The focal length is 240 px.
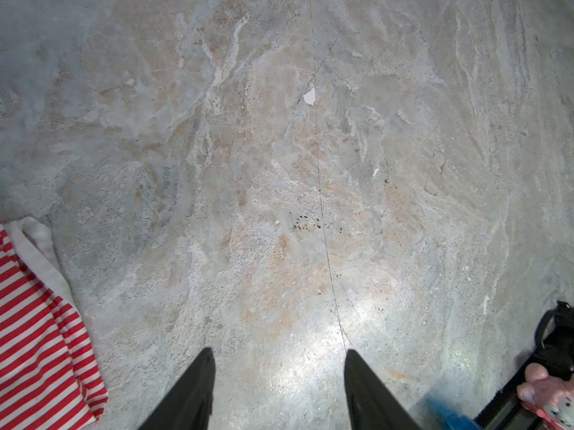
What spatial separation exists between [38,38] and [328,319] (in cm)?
38.8

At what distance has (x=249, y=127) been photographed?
264 millimetres

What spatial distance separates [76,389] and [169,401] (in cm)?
19.1

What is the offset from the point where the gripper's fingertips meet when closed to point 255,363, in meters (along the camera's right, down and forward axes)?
(-0.027, 0.085, 0.142)

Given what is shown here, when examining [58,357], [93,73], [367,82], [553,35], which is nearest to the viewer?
[58,357]

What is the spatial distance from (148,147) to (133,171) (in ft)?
0.09

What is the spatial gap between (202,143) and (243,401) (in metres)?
0.24

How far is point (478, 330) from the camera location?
0.29 meters

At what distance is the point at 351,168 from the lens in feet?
0.94

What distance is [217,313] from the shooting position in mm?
233

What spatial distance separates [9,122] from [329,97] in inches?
12.51

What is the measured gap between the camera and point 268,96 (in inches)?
10.77

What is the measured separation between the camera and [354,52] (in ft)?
1.00

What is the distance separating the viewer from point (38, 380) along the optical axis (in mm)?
175

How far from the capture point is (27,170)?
0.21 m

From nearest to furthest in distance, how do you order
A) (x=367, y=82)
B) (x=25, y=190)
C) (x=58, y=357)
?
1. (x=58, y=357)
2. (x=25, y=190)
3. (x=367, y=82)

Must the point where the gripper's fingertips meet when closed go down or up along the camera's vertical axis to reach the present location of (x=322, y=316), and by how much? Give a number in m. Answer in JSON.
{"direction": "down", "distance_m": 0.048}

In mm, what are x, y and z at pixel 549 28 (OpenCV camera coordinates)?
(401, -267, 389)

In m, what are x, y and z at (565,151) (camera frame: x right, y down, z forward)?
(0.403, -0.087, 0.365)

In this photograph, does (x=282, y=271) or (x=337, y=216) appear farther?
(x=337, y=216)

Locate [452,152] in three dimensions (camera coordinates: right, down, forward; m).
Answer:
(0.213, -0.076, 0.320)

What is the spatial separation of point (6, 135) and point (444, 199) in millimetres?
463

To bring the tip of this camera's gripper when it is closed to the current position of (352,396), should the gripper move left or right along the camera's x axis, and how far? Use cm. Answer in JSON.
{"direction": "right", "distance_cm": 2.7}

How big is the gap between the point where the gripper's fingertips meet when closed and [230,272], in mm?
157

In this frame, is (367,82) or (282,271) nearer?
(282,271)

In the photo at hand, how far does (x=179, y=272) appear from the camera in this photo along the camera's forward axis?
230 millimetres

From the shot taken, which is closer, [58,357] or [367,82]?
[58,357]
